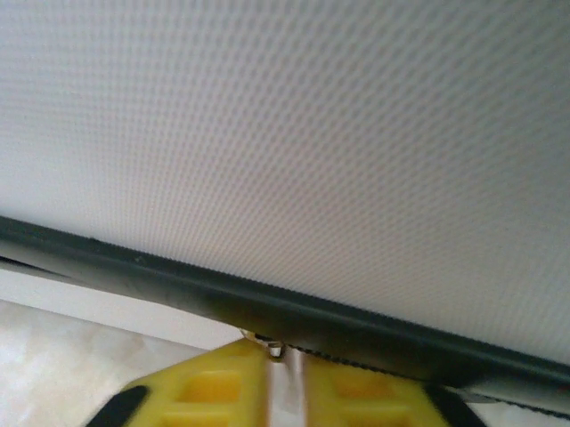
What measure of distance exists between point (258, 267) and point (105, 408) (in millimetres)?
35

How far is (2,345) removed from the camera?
0.19 m

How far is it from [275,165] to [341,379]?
0.05m

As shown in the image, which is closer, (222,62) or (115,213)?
(222,62)

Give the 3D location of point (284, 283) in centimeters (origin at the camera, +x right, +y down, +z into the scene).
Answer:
(0.0, 1.2, 6.5)

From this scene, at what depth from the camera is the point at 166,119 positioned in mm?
52

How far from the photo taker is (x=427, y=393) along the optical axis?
0.06m

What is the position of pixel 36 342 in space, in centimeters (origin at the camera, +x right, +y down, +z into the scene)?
(-13.8, 6.9, 19.2)

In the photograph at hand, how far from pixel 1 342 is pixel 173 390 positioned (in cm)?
19.5

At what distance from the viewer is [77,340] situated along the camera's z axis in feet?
0.62

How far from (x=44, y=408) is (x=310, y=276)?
0.18m

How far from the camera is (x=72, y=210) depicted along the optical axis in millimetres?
68

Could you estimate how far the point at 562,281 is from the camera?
0.162 ft

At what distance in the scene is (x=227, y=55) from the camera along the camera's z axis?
44mm

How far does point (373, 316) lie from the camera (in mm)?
61

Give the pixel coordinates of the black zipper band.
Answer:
(267,306)

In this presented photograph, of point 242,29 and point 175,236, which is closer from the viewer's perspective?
point 242,29
